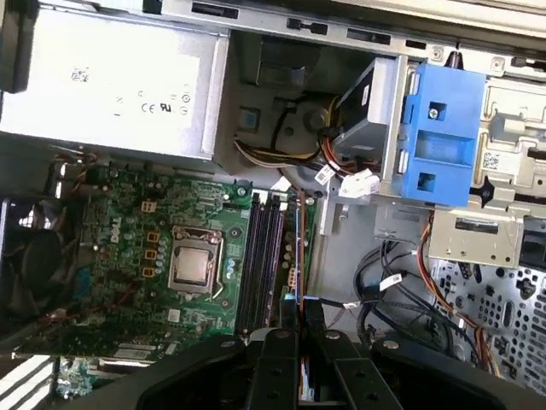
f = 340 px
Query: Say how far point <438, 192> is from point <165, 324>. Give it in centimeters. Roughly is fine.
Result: Approx. 29 cm
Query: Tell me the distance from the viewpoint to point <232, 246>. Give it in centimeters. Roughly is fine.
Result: Approx. 35 cm
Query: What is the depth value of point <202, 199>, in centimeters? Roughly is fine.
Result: Approx. 35 cm
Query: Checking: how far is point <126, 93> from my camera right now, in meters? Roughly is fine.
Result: Approx. 0.20 m
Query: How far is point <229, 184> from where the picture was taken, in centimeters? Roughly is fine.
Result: Approx. 35 cm
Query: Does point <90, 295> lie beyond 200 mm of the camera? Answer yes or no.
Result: Yes
